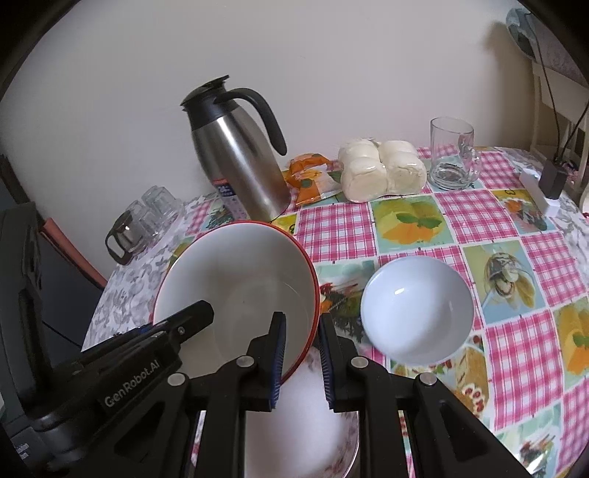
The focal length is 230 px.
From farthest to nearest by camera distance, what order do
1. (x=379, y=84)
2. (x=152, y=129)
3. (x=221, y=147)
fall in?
1. (x=152, y=129)
2. (x=379, y=84)
3. (x=221, y=147)

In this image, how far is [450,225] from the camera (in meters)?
0.28

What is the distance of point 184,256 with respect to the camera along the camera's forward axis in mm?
146

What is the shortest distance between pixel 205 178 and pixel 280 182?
0.30 m

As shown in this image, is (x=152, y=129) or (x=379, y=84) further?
(x=152, y=129)

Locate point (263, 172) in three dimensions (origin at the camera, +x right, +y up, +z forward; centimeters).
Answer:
(-6.0, 14.7, 35.8)

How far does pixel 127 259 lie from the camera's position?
1.688 feet

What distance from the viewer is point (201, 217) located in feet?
1.71

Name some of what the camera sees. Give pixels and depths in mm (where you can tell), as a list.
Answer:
- clear glass mug (453, 154)
- round pale blue bowl (416, 309): 218 mm

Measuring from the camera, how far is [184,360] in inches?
4.89

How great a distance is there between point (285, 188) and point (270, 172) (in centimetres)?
5.8

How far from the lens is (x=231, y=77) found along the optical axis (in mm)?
361

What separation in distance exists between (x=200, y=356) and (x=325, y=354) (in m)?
0.10

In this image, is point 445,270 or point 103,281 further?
point 103,281

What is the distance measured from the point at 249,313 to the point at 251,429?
13.3 cm

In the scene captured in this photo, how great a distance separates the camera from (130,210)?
51.0 centimetres

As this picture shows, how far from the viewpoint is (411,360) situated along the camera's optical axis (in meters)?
0.17

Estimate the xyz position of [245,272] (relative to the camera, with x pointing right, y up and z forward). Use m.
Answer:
(-0.041, -0.010, 0.173)
